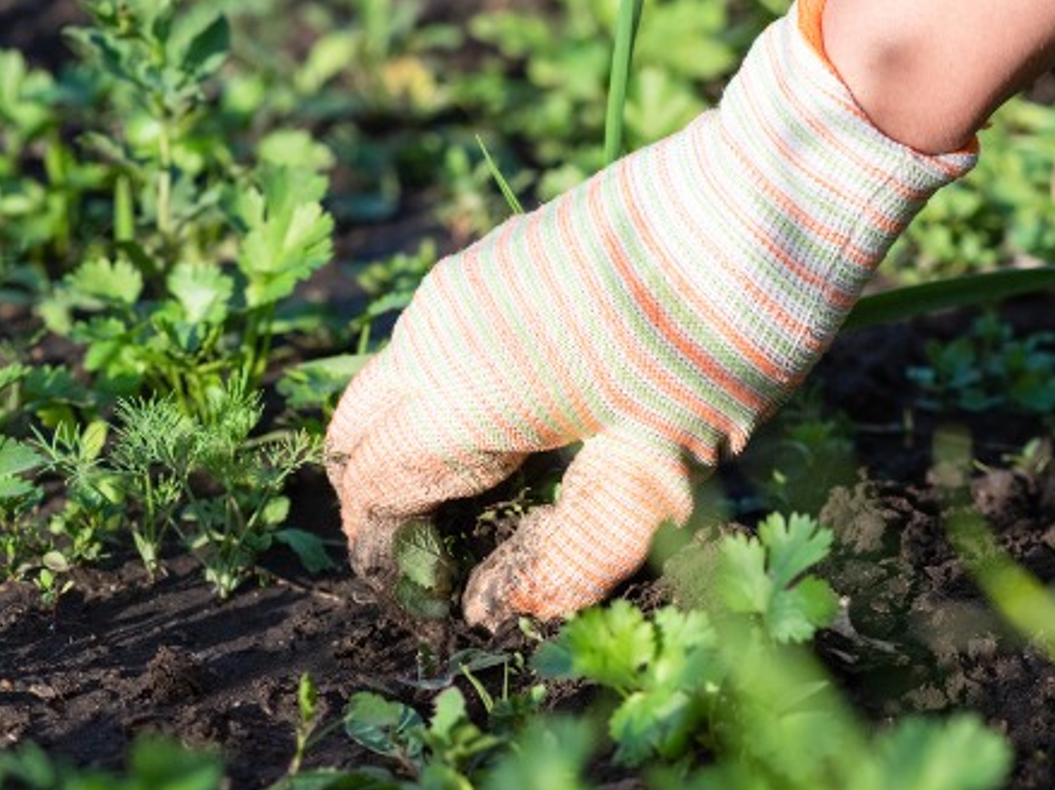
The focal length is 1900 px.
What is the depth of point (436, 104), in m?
0.82
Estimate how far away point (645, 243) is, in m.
0.48
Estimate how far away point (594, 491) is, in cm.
49.1
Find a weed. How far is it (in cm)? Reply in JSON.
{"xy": [227, 471], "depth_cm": 51.0}
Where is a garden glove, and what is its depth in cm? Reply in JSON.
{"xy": [630, 330], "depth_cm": 47.8}
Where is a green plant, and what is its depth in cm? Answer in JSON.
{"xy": [152, 106], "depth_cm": 60.6}
